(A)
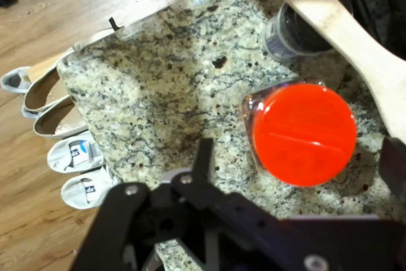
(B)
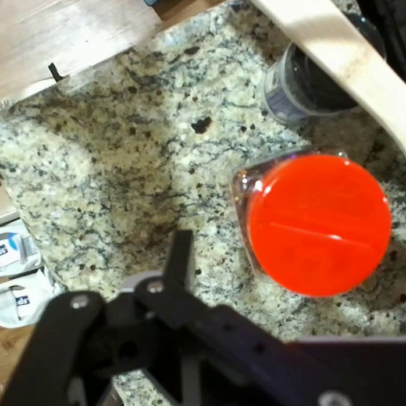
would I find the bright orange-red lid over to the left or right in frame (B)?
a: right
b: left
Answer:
a
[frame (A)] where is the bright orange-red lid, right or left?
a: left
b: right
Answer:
b
